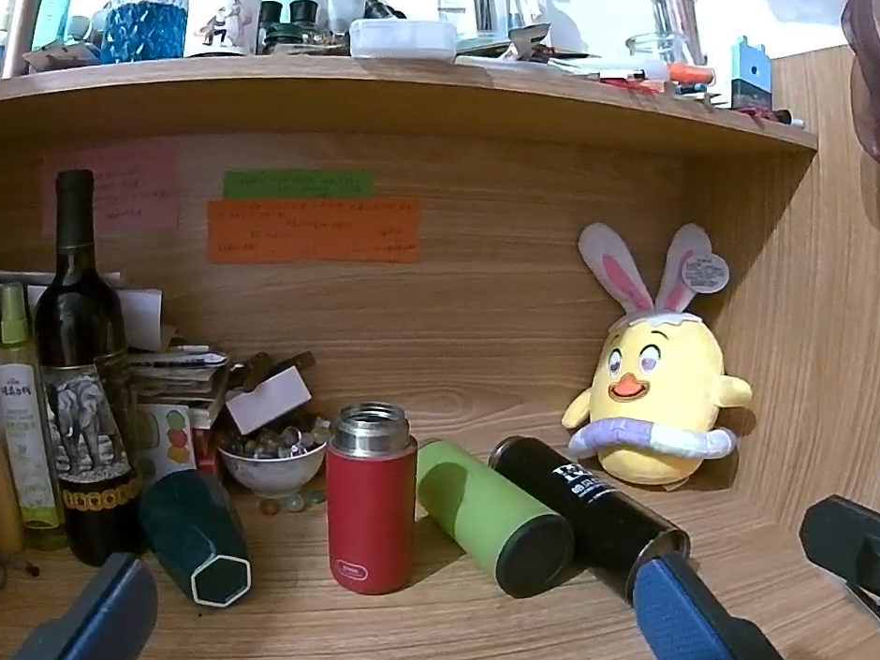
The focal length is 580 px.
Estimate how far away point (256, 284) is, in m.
0.554
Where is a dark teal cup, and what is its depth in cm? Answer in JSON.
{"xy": [193, 535], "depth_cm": 36.0}
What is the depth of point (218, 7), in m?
0.308
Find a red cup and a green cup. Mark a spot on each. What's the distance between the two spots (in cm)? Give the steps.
Red cup: pixel (366, 511), depth ≈ 37.1 cm
Green cup: pixel (491, 518), depth ≈ 39.6 cm
Offset across the image ≈ 8.7 cm
Depth offset = 39.6 − 37.1 = 2.5 cm
Straight-line distance = √(offset across the image² + depth offset²) = √(8.7² + 2.5²) = 9.1 cm
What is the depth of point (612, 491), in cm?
41.6
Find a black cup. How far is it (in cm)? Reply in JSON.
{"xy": [589, 516], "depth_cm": 39.9}
